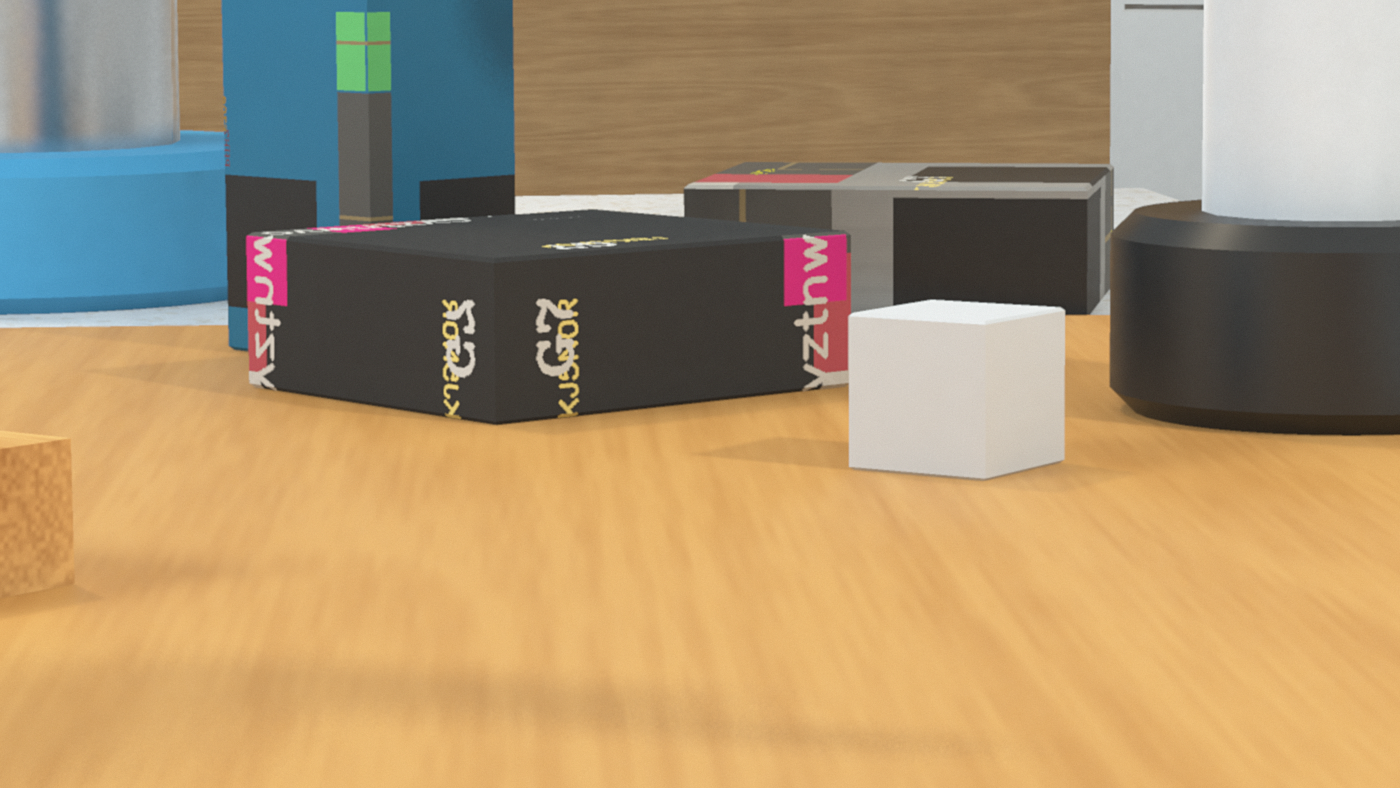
Comparing how far the box seen at (939, 226) and the cube seen at (956, 389) are from the camera, the nearer is the cube.
From the look of it, point (433, 106) is 31.0 inches from the camera.
The real-world distance between the box seen at (939, 226) and the cube seen at (956, 389) is approximately 10.1 inches.
The additional distance from the camera to point (58, 57), beyond point (1336, 71), is 9.7 inches.
Point (1336, 71) and point (752, 370) are 4.8 inches apart.
From the camera's viewpoint, the closer of point (913, 266) and point (728, 243) is point (728, 243).
The distance from the camera to point (493, 280) comes out to 27.2 inches.
